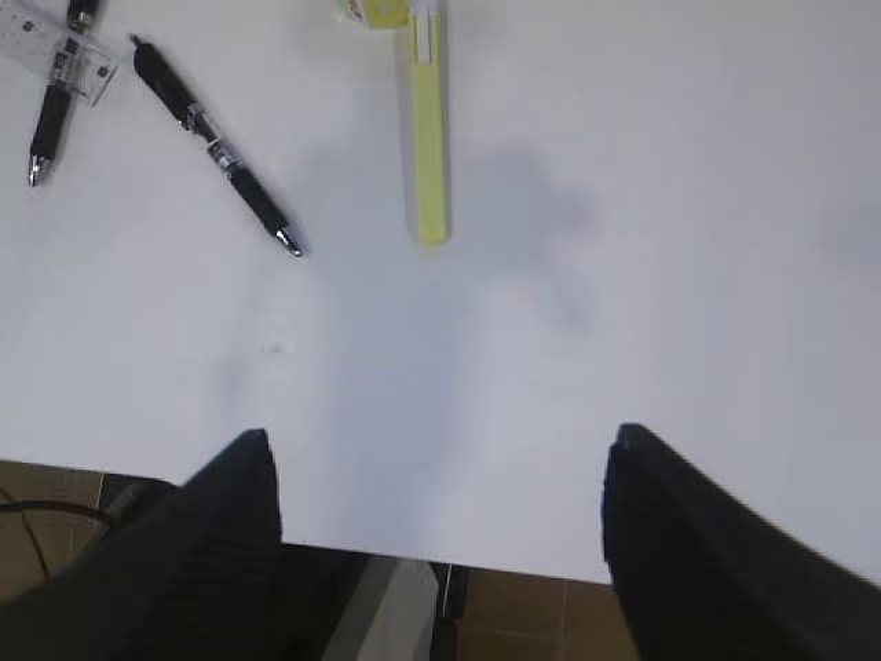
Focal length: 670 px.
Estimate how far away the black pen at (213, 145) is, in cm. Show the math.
Actual span ≈ 14.1 cm
Endpoints: (136, 48), (302, 255)
Span in pixels = √((302 − 136)² + (255 − 48)²) = 265 px
Depth = focal length × actual span / span in pixels = 670 × 14.1 / 265 = 35.6 cm
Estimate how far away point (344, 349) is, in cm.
35.5
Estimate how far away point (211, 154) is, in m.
0.354
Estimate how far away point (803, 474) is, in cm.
33.5
